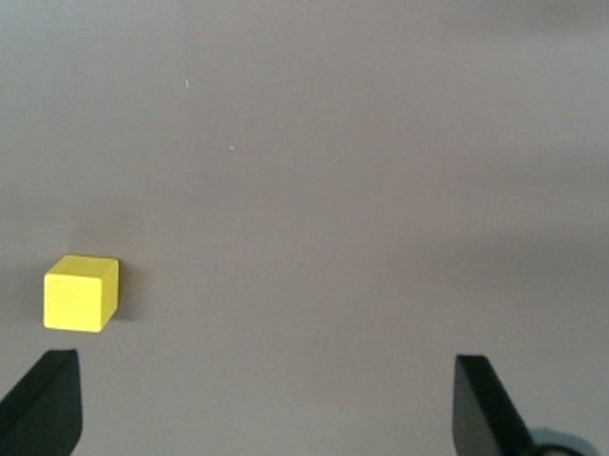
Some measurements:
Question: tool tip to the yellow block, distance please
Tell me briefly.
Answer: 41.8 cm from the fingertips.

